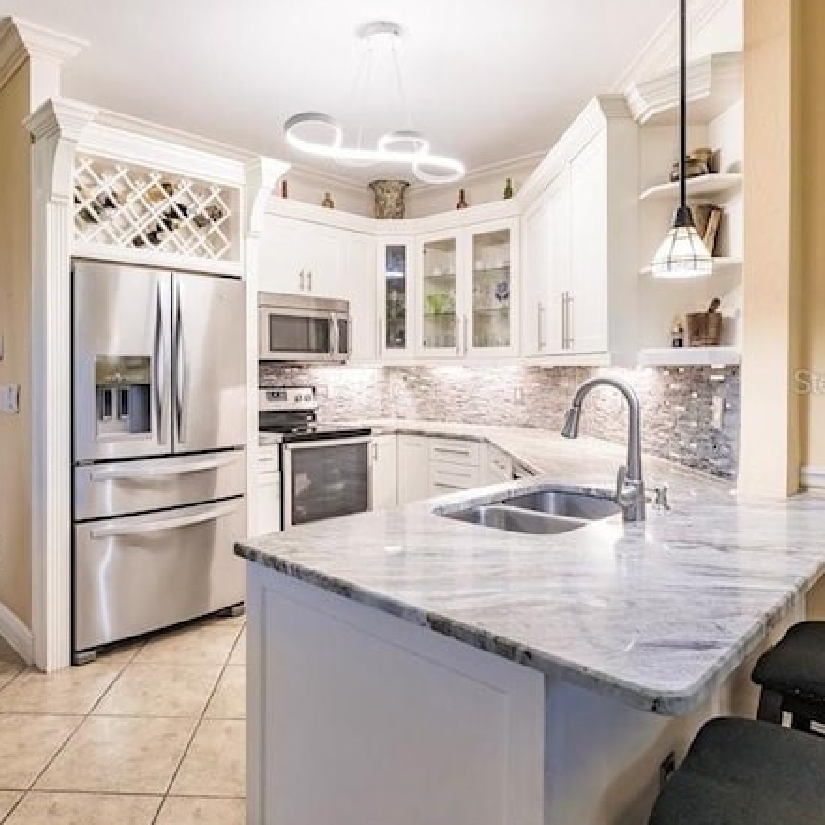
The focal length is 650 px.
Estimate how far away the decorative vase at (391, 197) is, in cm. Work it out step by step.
Edge pixels: (368, 185), (409, 185)
True span: about 31.3 cm
Span in the image = 409 - 368 = 41 px
Distance from the camera = focal length * true span / span in the image = 650 * 31.3 / 41 = 496.2 cm
